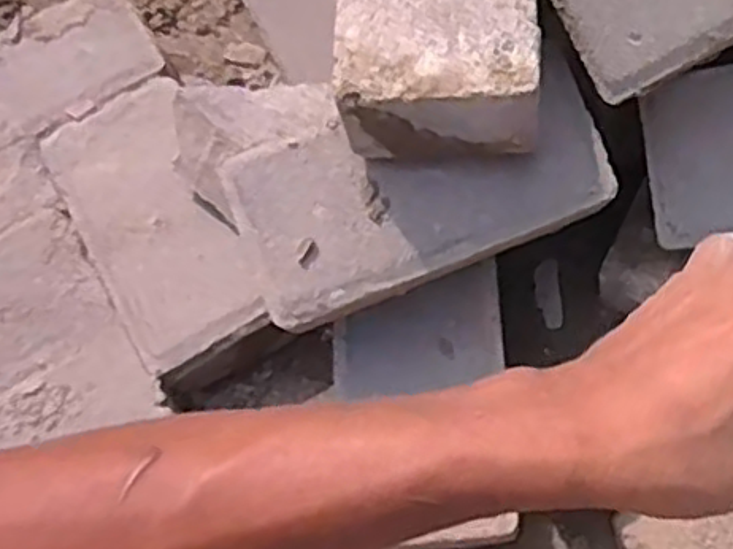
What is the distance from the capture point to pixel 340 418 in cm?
31.2

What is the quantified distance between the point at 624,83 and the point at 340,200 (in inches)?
6.65

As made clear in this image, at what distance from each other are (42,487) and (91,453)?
0.017m

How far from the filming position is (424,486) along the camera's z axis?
29.1 cm

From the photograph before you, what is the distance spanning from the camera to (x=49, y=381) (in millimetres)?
615

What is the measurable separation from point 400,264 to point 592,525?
0.711ft

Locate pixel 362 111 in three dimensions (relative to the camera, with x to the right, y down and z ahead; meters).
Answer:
(0.000, -0.082, 0.452)

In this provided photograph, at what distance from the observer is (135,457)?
12.06 inches

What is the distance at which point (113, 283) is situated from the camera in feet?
2.071

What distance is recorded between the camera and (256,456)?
30.3 centimetres

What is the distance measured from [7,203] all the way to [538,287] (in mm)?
369

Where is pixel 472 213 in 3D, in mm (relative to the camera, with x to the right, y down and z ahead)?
(61, -35, 505)

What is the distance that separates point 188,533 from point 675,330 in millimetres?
170

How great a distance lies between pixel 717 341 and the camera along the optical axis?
289 mm

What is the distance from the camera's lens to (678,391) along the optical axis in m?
0.285

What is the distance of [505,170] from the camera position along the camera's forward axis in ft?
1.664

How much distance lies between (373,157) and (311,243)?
0.190 feet

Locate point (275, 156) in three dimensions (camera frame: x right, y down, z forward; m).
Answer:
(-0.048, -0.066, 0.512)
